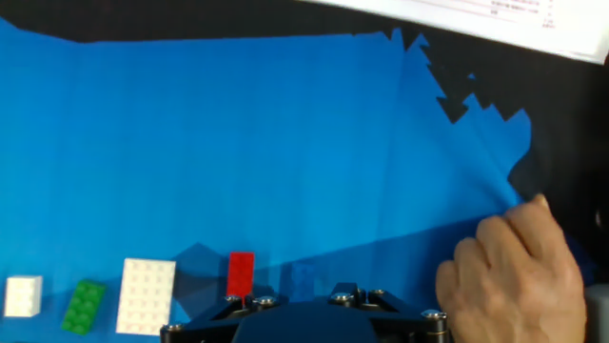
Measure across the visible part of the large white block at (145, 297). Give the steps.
True size ≈ 3.2 cm
Endpoints: (120, 294), (170, 300)
Size in the image = sqrt((170 - 120)^2 + (300 - 294)^2) = 50 px
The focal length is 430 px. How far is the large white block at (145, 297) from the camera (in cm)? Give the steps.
Depth = focal length * true size / size in the image = 430 * 3.2 / 50 = 27.5 cm
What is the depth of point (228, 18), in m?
0.30
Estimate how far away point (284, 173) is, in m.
0.30
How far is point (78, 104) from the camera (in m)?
0.29
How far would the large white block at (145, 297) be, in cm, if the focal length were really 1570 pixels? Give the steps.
Depth = focal length * true size / size in the image = 1570 * 3.2 / 50 = 100.5 cm
